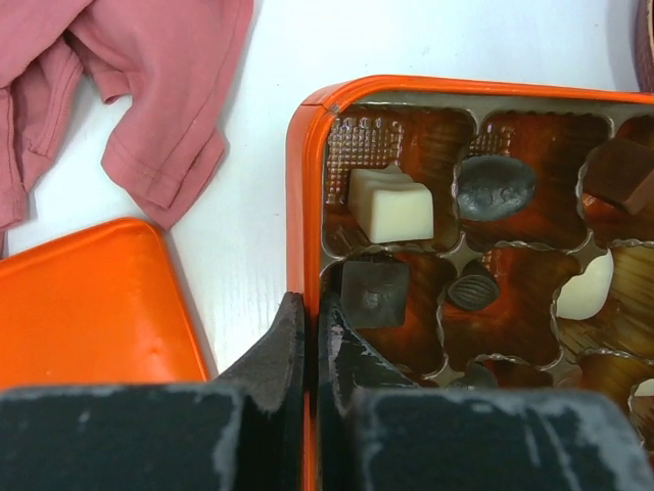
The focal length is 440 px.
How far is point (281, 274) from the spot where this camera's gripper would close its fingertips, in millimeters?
132

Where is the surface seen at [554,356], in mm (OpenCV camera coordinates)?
(92, 45, 179)

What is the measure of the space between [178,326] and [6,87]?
19.0 cm

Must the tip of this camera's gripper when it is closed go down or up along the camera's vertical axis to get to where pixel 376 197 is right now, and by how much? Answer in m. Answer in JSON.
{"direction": "up", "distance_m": 0.036}

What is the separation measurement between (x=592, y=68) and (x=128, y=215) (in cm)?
31.7

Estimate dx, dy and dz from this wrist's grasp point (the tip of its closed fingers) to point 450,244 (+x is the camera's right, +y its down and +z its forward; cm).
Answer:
(5.1, -1.9, 2.0)

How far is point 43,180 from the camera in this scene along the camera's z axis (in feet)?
0.968

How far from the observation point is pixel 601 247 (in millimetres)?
178

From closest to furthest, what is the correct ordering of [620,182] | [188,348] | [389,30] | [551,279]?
1. [620,182]
2. [551,279]
3. [188,348]
4. [389,30]

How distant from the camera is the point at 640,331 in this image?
19.4cm

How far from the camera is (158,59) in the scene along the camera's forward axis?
0.817ft

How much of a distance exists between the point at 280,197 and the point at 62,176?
0.150 m

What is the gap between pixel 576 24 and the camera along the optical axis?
11.39 inches

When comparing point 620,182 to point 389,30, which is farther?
point 389,30

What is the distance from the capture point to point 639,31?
0.273 metres

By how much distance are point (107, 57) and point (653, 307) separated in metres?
0.326

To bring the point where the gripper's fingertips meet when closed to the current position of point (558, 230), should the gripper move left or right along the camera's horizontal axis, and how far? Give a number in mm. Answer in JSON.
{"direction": "right", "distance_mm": 96}

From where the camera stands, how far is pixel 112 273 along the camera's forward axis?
0.923 feet

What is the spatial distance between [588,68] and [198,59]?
246 mm

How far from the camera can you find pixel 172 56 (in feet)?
0.828

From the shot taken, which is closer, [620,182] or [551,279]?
[620,182]

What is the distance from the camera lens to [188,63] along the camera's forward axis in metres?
0.258

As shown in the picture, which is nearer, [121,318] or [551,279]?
[551,279]

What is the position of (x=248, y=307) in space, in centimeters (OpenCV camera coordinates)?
(-4.9, 3.9, 27.8)

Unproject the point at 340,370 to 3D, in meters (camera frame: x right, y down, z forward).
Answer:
(0.003, 0.024, 0.083)

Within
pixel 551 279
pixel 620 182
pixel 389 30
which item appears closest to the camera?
pixel 620 182

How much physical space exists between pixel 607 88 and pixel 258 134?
0.227 metres
